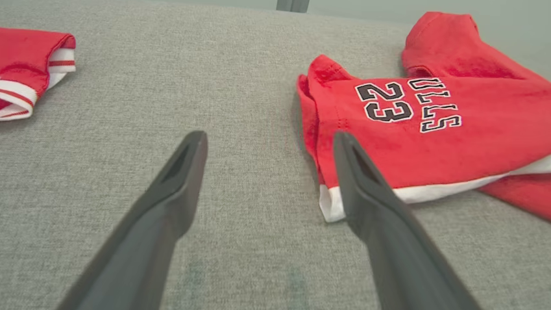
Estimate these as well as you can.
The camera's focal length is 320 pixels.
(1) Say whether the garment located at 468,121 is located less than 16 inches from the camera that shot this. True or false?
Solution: true
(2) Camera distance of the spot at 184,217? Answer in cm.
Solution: 8.3 centimeters
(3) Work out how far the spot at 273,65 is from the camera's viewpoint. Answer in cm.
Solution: 26.9 centimeters
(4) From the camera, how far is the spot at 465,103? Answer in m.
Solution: 0.217 meters
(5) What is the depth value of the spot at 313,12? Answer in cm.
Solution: 68.8 centimeters
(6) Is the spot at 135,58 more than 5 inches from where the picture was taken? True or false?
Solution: true
